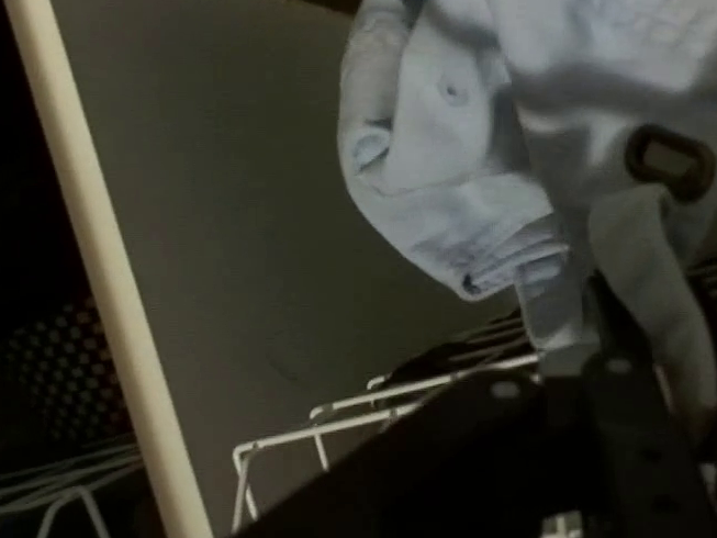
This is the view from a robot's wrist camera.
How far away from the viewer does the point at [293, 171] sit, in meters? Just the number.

0.354

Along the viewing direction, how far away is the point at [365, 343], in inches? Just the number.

14.2

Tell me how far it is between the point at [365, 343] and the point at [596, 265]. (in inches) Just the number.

8.3

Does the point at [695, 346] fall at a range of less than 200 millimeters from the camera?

Yes

